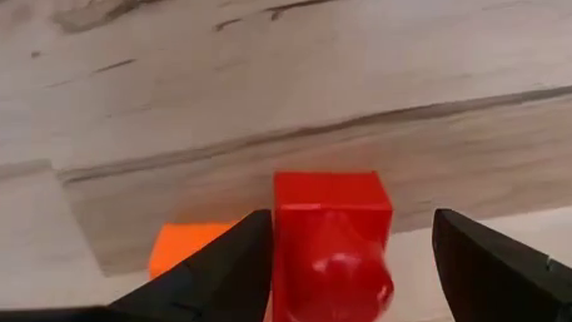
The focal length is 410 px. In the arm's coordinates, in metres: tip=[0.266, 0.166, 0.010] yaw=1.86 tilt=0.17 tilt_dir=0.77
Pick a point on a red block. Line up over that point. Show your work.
Red block: at (332, 281)
Spot straight below the gripper: (358, 225)
Gap right in the picture ≈ -0.008 m
Gap up in the picture ≈ -0.003 m
Picture right, in the arm's axes = (cos(yaw), sin(yaw)) = (cos(1.86), sin(1.86)) = (-0.285, 0.958)
Picture up, in the arm's axes = (-sin(yaw), cos(yaw)) = (-0.958, -0.285)
Move = gap right × picture right + gap up × picture up = -0.008 × (-0.285, 0.958) + (-0.003) × (-0.958, -0.285) = (0.005, -0.007) m
New position = tip + move = (0.266, 0.166) + (0.005, -0.007) = (0.271, 0.159) m
Distance to move = √(0.005² + (-0.007)²) = 0.009 m
Lined up already (within 0.02 m)? 0.009 < 0.02, so yes
